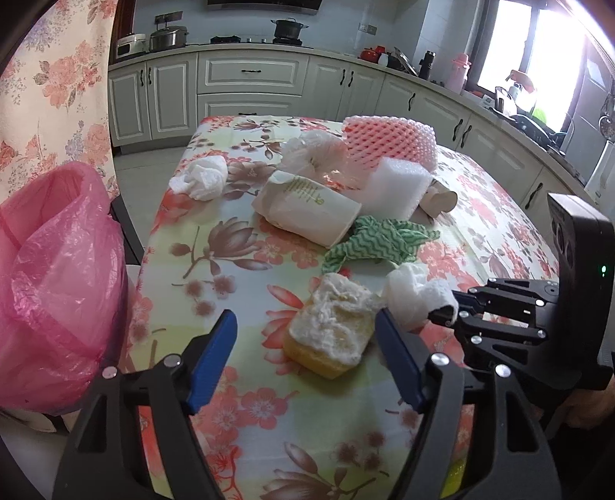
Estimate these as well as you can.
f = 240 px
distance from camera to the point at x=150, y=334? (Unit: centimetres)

Estimated at 14.2 centimetres.

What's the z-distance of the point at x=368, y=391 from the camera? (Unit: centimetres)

14.5 centimetres, roughly.

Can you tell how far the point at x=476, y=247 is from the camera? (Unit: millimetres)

276 millimetres from the camera.

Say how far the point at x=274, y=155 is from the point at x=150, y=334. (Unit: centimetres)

They're about 28.9 centimetres apart.

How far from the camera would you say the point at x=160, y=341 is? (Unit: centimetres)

Estimated at 14.1 centimetres.

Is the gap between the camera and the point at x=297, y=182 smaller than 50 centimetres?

Yes

